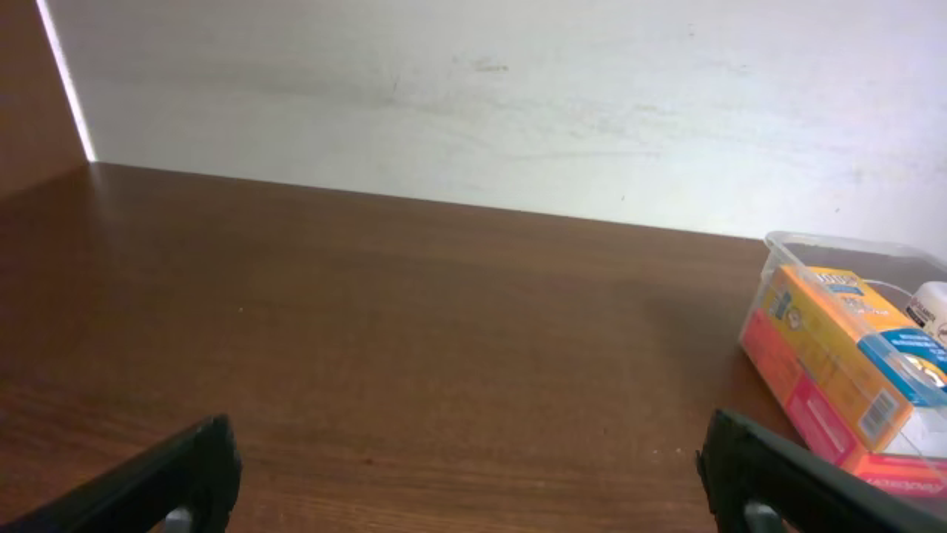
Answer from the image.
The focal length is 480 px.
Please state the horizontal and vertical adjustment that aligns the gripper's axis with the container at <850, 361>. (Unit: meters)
0.23 m to the right and 0.11 m down

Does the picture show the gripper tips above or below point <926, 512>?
Above

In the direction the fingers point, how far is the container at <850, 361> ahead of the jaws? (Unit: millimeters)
Approx. 169 mm

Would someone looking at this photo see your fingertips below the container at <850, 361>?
Yes

